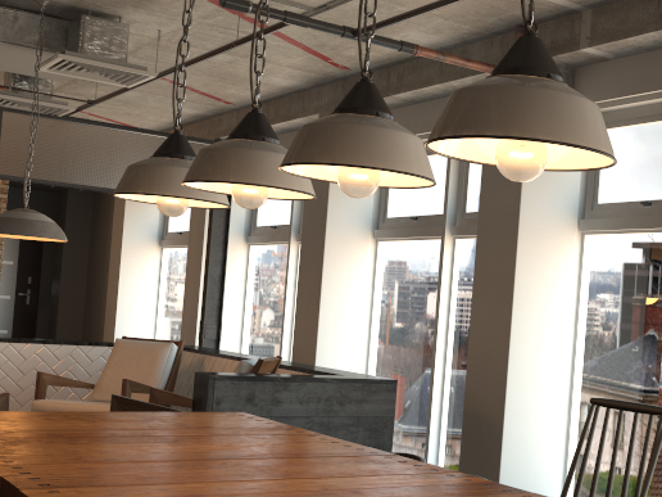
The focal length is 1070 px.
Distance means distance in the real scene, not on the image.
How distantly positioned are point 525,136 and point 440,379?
6364 mm

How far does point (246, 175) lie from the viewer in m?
3.05

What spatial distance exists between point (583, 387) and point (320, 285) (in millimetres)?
2975

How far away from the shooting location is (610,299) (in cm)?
643

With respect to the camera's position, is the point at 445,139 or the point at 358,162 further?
the point at 358,162

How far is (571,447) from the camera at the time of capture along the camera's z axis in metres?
6.63

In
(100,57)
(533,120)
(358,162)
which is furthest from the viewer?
(100,57)

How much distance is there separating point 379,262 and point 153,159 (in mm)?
5569

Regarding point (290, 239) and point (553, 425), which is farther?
point (290, 239)

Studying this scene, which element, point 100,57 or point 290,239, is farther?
point 290,239

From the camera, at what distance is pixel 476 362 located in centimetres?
673

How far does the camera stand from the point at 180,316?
13.5 metres

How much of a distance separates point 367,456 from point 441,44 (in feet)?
15.2

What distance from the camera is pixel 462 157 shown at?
2.16 meters

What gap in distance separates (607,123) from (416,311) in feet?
8.37

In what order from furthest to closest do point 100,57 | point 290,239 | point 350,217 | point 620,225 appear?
point 290,239
point 350,217
point 100,57
point 620,225

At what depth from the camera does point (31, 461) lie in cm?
306

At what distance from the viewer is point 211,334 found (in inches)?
422

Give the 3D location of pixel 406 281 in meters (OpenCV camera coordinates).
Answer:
(0.60, 0.27, 8.76)

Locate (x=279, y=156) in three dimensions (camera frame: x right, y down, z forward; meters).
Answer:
(-0.13, -0.25, 3.10)

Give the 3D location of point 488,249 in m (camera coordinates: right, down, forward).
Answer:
(0.97, 0.00, 6.74)

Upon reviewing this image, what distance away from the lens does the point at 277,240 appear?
36.3ft

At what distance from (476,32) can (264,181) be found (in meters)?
4.34
